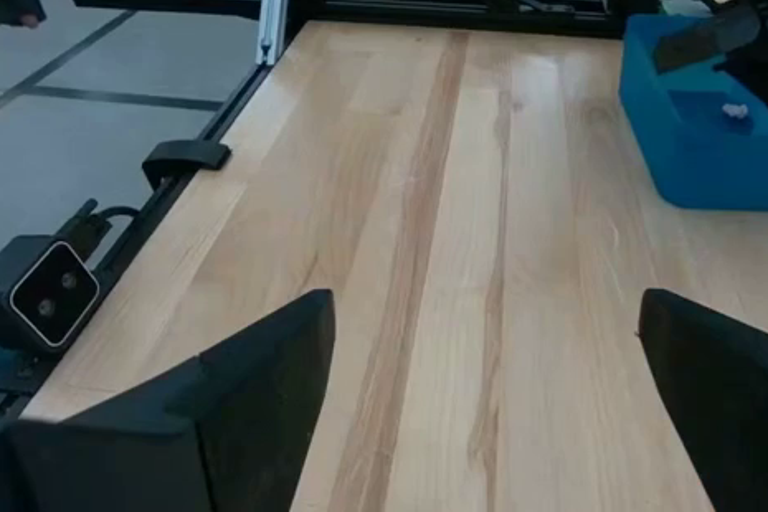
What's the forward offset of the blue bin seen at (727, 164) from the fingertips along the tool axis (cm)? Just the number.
23.4
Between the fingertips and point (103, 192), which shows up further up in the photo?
point (103, 192)
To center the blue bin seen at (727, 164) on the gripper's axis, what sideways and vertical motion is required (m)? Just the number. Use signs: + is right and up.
0.175, -0.032
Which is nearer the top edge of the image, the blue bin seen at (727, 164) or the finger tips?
the blue bin seen at (727, 164)
